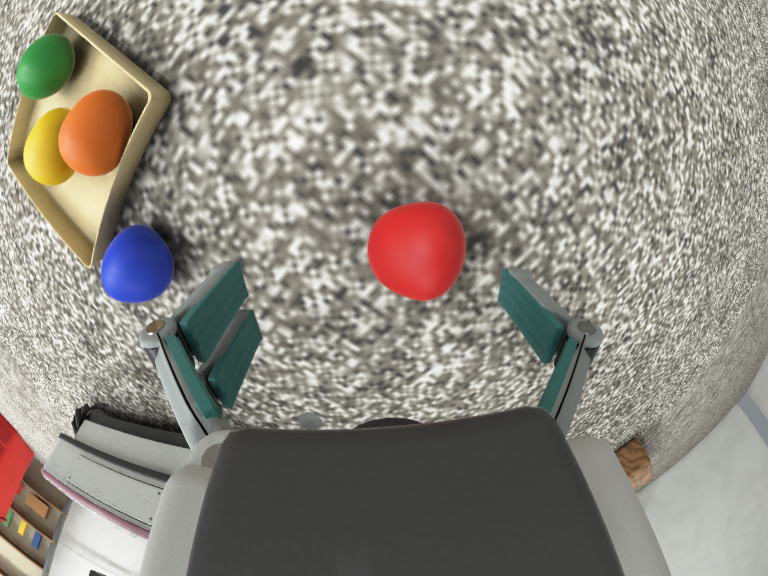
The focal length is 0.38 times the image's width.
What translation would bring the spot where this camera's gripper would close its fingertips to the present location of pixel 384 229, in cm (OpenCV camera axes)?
(0.4, -4.5, 7.6)

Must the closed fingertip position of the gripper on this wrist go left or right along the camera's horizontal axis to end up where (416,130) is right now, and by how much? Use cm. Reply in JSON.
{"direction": "right", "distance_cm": 3.1}

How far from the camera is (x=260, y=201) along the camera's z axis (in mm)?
238

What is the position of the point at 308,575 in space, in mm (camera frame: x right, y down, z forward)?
(-5, 18, 11)

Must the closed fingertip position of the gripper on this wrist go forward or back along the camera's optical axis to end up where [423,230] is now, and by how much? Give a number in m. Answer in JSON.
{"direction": "forward", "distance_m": 0.058}

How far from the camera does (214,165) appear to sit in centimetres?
21.6

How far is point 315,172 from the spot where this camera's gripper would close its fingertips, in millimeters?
150

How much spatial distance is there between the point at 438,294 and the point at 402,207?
70 mm

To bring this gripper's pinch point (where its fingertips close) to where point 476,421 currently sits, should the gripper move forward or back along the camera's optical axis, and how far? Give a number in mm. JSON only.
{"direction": "back", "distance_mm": 111}

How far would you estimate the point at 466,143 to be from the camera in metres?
0.223

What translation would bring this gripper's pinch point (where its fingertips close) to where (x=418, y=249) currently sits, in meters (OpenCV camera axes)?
(0.027, -0.028, 0.060)

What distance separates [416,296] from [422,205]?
67 millimetres

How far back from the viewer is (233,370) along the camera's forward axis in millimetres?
106

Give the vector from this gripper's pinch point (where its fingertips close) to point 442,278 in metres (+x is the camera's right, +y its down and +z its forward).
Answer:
(0.045, -0.009, 0.067)

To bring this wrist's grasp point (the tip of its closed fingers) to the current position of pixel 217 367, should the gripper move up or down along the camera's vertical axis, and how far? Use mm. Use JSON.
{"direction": "down", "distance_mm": 28}

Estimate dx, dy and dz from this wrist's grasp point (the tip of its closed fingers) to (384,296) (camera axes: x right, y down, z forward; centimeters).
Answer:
(0.4, 0.6, 16.2)

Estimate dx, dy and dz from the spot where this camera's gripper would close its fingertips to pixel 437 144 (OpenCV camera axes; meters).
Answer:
(0.049, -0.124, 0.090)

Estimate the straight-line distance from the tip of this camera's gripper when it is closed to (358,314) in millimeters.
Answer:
175

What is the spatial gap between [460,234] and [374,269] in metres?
0.071

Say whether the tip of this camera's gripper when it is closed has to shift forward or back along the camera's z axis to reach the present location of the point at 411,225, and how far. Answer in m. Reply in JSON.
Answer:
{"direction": "forward", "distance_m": 0.062}
